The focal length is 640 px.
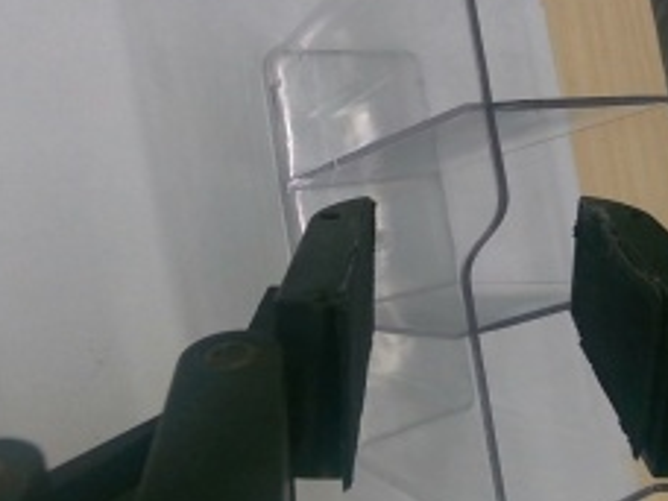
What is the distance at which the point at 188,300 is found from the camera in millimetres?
182

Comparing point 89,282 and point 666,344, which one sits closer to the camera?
point 666,344

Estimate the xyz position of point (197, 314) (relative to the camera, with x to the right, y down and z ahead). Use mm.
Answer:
(-37, 17, 183)

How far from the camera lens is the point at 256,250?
190mm

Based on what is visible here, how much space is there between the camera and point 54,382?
0.17m

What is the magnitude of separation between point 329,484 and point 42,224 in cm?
10.8

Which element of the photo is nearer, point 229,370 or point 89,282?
point 229,370

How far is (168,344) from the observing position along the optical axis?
180 mm

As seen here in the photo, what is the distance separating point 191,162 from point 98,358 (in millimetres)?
57

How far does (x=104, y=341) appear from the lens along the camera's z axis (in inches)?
6.83

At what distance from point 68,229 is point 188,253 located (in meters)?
0.03

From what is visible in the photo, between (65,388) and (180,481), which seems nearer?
(180,481)

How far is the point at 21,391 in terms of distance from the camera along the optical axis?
0.17 metres

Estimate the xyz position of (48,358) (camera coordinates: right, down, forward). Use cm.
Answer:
(-6.9, 2.6, 16.9)

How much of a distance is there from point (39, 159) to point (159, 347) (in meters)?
0.06

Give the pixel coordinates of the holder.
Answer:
[484, 303]

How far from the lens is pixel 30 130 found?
6.66 inches

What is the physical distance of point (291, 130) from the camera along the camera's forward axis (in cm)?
19.5
